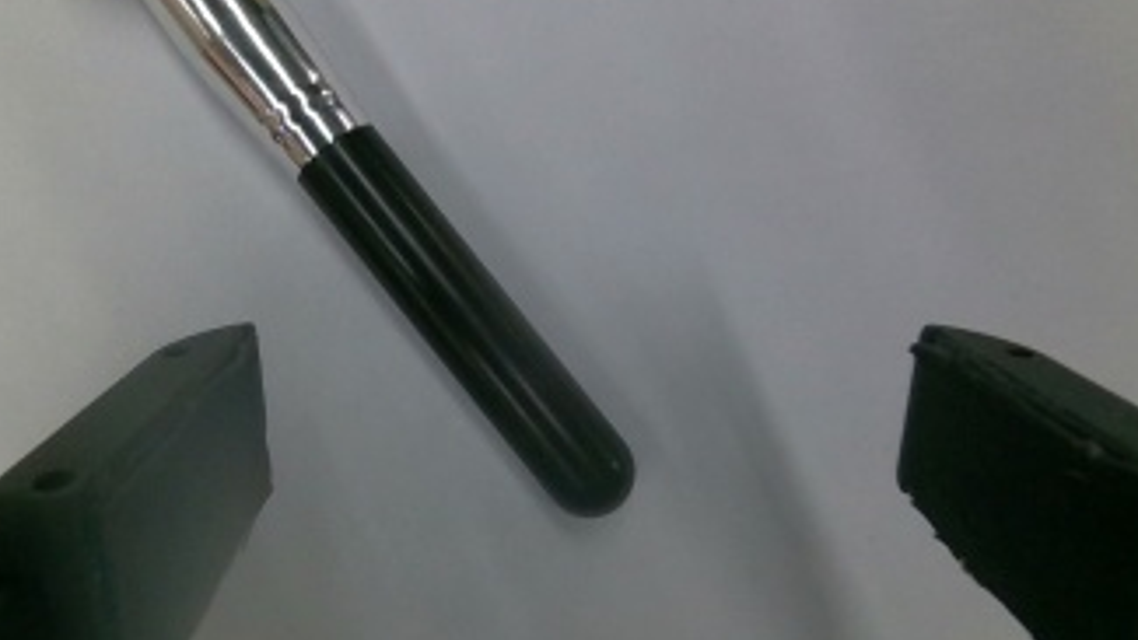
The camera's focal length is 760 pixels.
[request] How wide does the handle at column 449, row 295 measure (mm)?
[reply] I'd estimate 15 millimetres.
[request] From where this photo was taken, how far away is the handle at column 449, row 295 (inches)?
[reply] Approximately 5.1 inches.
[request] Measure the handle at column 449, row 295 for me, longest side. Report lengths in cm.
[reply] About 7.9 centimetres.
